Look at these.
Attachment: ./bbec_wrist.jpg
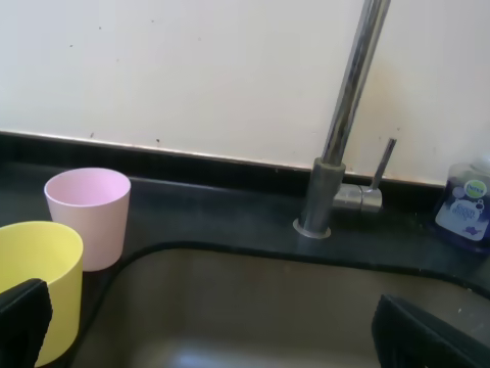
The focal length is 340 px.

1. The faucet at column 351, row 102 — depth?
The faucet at column 351, row 102 sits about 37.5 cm away.
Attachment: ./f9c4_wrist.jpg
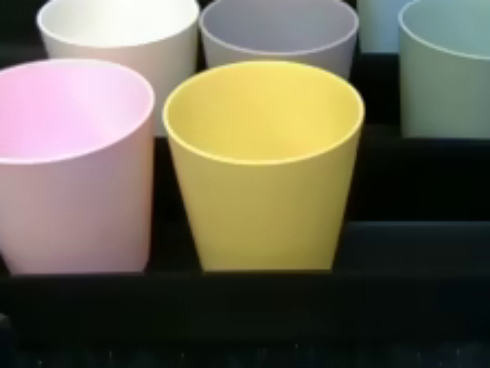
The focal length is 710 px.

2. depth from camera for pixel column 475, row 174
The camera is 31.9 cm from pixel column 475, row 174.
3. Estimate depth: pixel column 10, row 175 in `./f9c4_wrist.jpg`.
Close to 23.5 cm.
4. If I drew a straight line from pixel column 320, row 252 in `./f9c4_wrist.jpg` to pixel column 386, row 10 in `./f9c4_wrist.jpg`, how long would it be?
Straight line: 17.8 cm.
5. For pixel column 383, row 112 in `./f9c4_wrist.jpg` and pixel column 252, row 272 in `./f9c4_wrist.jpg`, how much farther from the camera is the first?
Roughly 13.3 cm.
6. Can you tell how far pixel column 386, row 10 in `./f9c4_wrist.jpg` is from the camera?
The camera is 39.1 cm from pixel column 386, row 10 in `./f9c4_wrist.jpg`.
